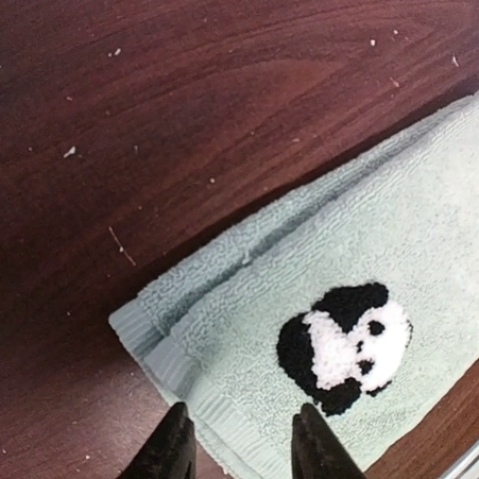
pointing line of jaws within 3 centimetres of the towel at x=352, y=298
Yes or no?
no

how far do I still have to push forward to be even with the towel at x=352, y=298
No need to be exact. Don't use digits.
six centimetres

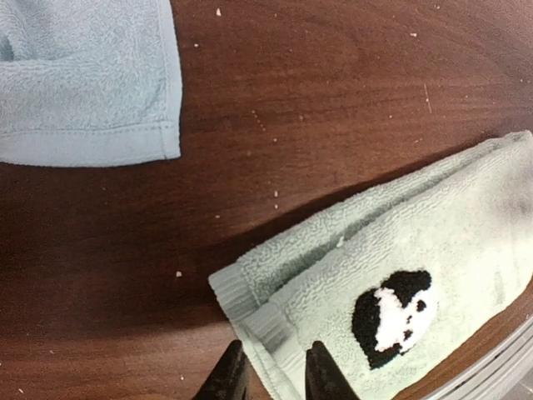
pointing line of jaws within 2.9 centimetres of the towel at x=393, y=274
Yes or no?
no

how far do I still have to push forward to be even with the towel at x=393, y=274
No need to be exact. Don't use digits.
four centimetres

